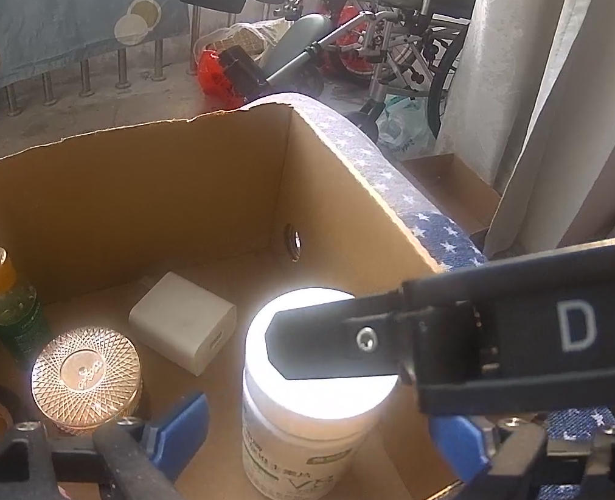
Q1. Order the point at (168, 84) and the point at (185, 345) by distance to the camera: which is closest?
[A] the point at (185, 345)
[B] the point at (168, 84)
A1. [A]

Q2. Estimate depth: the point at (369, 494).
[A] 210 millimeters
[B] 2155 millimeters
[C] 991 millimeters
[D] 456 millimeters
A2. [A]

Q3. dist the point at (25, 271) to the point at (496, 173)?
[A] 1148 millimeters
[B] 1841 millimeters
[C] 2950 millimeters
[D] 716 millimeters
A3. [A]

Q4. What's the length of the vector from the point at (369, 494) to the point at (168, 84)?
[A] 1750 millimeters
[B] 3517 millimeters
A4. [A]

